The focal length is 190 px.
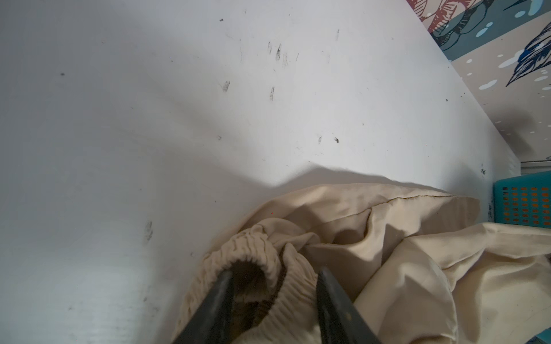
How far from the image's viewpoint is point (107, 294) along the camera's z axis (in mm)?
108

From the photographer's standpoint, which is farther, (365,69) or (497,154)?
(497,154)

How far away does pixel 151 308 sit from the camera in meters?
0.117

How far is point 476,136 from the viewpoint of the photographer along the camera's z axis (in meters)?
0.424

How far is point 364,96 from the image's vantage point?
23.3cm

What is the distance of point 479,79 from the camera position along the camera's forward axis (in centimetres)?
41.0

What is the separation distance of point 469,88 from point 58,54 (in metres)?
0.652

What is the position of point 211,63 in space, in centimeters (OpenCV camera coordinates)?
(-4.6, -7.2, 14.3)

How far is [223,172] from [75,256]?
8.9cm

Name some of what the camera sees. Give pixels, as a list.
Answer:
- gathered elastic (294, 285)

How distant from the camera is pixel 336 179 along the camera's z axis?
0.200 m

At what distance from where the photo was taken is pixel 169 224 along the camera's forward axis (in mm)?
125

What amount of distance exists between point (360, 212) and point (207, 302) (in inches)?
6.65

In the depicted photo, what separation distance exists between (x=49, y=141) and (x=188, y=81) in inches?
3.10

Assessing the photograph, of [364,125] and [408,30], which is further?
[408,30]

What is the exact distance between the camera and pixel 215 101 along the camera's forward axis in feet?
0.470

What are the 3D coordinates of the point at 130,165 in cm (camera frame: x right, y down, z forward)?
(-8.6, -0.1, 11.6)

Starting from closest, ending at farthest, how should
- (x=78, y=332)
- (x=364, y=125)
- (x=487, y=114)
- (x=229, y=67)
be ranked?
(x=78, y=332) → (x=229, y=67) → (x=364, y=125) → (x=487, y=114)
